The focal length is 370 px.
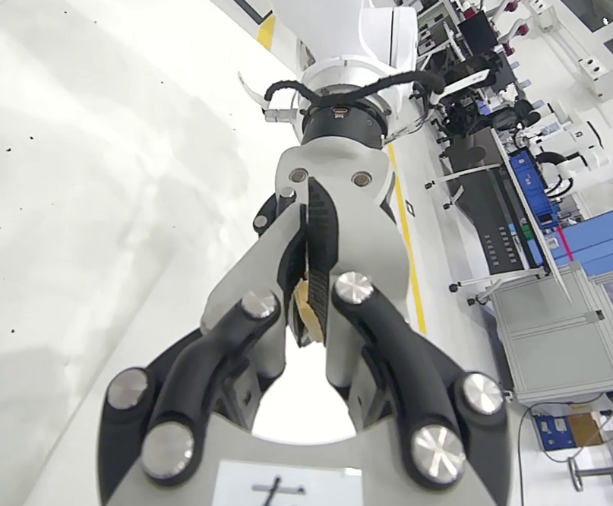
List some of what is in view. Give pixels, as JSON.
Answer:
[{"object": "key", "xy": [304, 311]}]

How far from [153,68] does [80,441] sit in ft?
1.198

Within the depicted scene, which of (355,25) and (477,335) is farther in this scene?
(477,335)

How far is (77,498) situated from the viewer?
0.216 metres

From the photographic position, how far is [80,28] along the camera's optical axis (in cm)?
32.6

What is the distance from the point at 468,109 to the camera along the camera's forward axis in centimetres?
429.3

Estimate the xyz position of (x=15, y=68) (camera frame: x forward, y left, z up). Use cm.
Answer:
(26.7, 24.8, 15.4)

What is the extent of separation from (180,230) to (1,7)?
0.861 ft

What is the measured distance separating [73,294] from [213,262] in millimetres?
129

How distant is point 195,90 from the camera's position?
1.378 ft

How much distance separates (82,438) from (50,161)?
0.673ft

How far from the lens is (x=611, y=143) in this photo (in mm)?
5454

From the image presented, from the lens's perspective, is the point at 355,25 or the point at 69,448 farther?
the point at 355,25

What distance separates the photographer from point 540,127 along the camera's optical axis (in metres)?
3.836

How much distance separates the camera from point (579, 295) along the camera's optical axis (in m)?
2.701

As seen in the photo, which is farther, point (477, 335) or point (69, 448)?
point (477, 335)

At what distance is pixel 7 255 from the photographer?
0.750 ft

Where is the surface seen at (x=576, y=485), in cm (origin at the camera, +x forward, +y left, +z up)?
(343.1, -246.2, -212.3)
